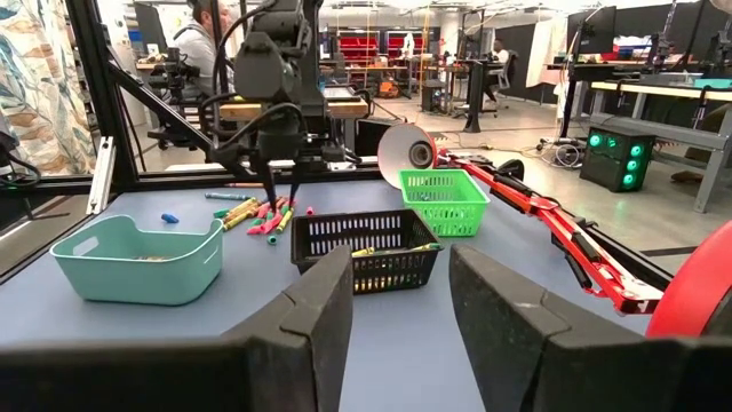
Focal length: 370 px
camera range to point 121,300 (meters): 0.376
point 444,96 camera depth (meters): 4.736
depth separation point 510,387 to point 716,197 (meters): 2.990
point 595,343 z-depth (meters): 0.055
direct distance point 426,172–point 444,96 (meters): 4.424
camera distance point 563,176 minus point 426,172 (meters): 2.987
point 510,387 ↔ point 595,343 distance (meters): 0.022
